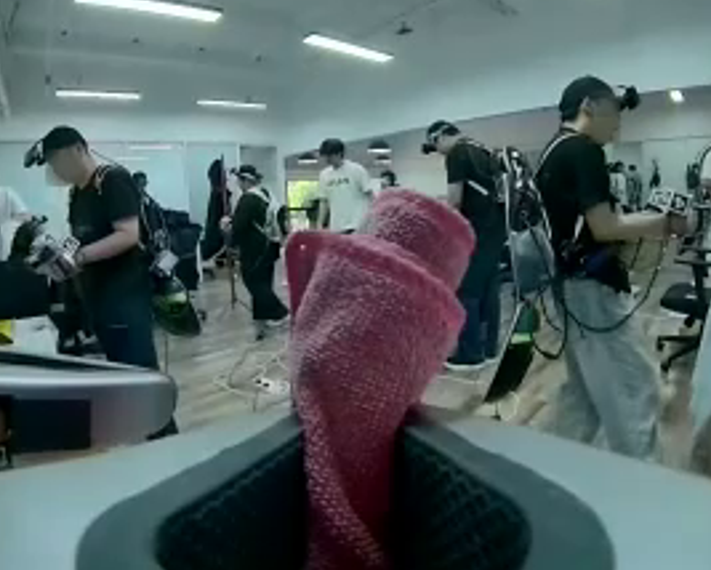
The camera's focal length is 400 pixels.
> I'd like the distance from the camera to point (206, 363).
298.0 cm
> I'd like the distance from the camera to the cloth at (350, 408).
9.3 cm
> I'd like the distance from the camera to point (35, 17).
322.3 cm
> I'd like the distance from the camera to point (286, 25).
436.8 cm
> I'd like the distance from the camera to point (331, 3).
387.7 cm
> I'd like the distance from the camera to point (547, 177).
122.5 cm
